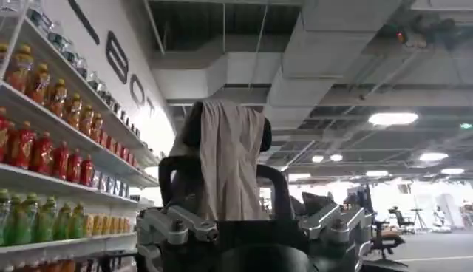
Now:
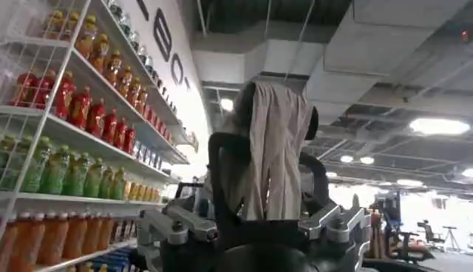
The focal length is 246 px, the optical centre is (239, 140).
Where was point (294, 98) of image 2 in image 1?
[244, 113]
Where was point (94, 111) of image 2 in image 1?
[40, 147]
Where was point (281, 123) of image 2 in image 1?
[233, 139]
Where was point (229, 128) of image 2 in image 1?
[180, 151]
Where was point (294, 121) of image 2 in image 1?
[246, 135]
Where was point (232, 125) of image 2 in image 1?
[183, 147]
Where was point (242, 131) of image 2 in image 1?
[194, 152]
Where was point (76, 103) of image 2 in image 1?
[15, 141]
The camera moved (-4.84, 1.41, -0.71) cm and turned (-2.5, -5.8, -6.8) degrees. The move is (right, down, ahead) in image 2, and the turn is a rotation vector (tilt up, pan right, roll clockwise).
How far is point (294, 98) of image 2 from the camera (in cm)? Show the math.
Same point in image 1: (244, 113)
Lens distortion: small
Without the rotation = (244, 113) rotated by (2.5, 5.8, 6.8) degrees = (273, 104)
Parallax in x = 273 - 294 = -21 px
Pixels from centre = 273 - 239 = 34 px
Depth = (focal length * move right - pixels from centre * move ahead) / parallax = (246 * (-4.84) - 34 * (-0.71)) / (-21) = (-1190.64 - (-24.14)) / (-21) = -1166.5 / (-21) = 55.5 cm
